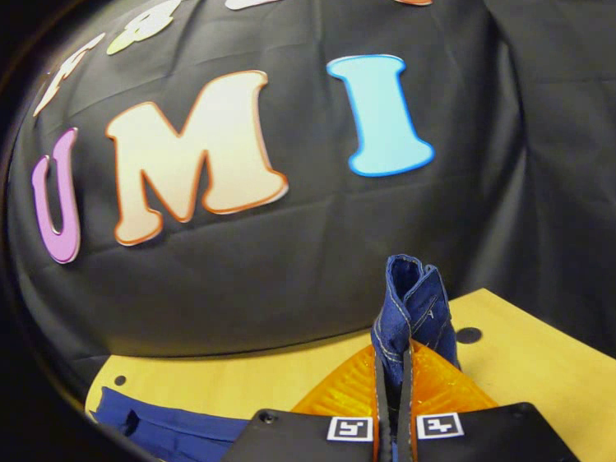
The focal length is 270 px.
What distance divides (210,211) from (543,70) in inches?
34.88

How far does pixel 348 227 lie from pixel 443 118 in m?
0.39

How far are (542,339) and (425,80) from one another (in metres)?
0.72

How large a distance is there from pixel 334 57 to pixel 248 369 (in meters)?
0.83

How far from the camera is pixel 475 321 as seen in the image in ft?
1.44

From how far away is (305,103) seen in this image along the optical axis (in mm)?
529

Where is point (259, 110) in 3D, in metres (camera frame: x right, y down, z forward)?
(-0.128, -0.294, 0.526)

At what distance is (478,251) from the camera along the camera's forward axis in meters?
0.64

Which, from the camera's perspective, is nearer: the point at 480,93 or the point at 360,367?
the point at 360,367

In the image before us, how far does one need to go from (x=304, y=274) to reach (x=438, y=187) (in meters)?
0.40

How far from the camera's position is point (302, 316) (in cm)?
63.3

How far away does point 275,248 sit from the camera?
1.950 ft

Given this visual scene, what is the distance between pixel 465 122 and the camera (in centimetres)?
52.4

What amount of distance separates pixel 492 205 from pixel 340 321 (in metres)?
0.55

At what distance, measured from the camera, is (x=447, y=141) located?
21.31 inches

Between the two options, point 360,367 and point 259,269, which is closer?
point 360,367

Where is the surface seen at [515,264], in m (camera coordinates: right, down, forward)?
(0.617, 0.123, 0.610)

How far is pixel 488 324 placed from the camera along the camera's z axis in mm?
414

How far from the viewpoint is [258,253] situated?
1.949 ft

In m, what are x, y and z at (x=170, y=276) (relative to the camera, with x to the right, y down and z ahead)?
(-0.359, 0.124, 0.593)
